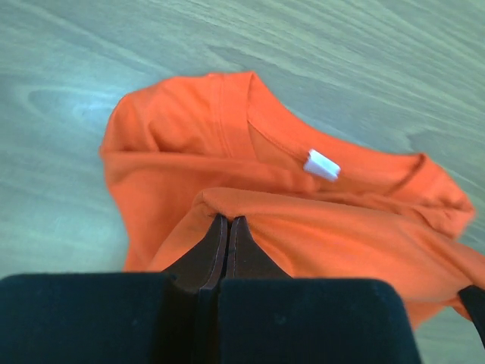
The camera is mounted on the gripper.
Query: Versus the white label, is the orange fabric @ column 195, row 148 further right or further left in the image?
Result: Left
Query: is a 3 centimeters opening between the fingers too small for the white label? True or false?
Result: False
